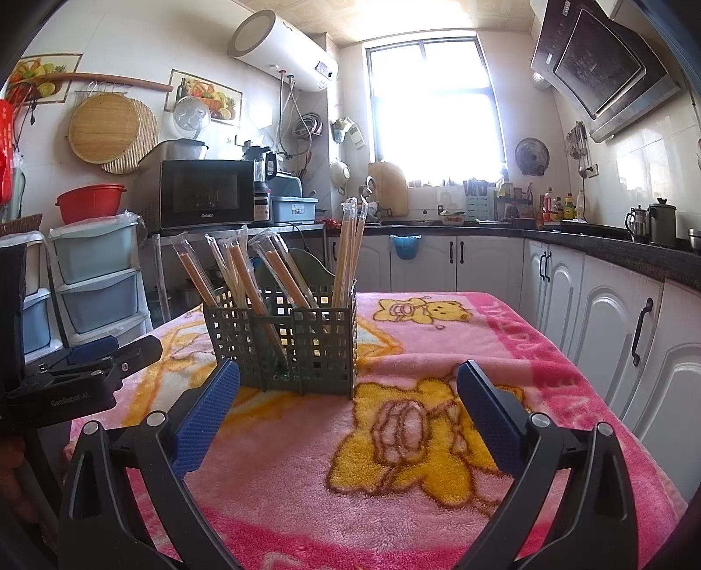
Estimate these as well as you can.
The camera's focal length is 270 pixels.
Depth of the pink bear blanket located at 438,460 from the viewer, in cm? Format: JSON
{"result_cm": 18}
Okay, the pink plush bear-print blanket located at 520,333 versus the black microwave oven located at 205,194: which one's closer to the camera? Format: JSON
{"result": "pink plush bear-print blanket"}
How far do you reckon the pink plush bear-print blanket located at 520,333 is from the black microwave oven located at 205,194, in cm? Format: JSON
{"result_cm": 105}
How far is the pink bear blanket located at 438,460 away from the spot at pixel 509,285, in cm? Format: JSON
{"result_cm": 147}
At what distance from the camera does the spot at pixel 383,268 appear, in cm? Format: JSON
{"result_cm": 167}
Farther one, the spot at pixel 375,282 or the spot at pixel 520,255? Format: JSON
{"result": "spot at pixel 375,282"}
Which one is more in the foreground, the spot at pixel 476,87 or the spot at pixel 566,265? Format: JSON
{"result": "spot at pixel 566,265"}
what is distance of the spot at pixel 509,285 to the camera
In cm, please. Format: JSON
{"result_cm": 137}
